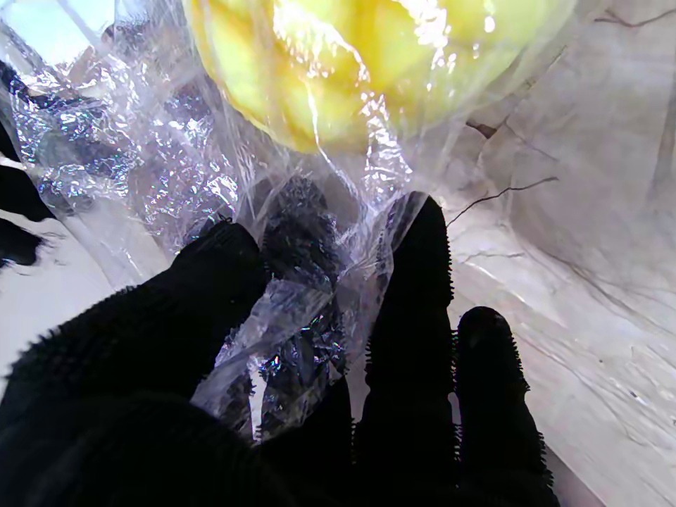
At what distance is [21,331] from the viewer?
1.938ft

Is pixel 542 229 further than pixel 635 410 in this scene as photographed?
No

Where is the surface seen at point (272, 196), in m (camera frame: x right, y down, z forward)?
(-0.019, -0.016, 0.108)

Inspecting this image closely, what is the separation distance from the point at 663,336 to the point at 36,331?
75.6cm

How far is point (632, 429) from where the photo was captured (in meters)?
0.254

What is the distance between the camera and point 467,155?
20.3 cm

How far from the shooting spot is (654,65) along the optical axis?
11.1 cm

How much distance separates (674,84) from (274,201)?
113mm

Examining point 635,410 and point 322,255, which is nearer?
point 322,255

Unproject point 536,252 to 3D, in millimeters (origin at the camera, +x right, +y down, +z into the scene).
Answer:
(103, 0, 207)

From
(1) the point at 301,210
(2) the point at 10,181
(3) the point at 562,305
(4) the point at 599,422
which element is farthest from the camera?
(4) the point at 599,422

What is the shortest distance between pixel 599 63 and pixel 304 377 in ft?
0.422

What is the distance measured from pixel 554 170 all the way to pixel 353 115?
0.348 feet

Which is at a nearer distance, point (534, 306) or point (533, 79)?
point (533, 79)

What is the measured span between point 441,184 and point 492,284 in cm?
9.0

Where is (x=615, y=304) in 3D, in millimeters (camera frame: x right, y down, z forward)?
(128, 24, 185)

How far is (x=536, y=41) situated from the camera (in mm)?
135

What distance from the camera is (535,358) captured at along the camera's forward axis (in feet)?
1.026

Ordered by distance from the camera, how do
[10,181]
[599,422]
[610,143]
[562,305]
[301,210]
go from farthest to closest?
[599,422]
[562,305]
[10,181]
[610,143]
[301,210]

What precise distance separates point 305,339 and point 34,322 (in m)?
0.695

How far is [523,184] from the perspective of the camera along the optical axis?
7.21 inches

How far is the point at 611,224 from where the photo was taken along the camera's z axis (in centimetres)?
15.6

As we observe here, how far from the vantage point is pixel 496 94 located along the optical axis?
0.535 ft
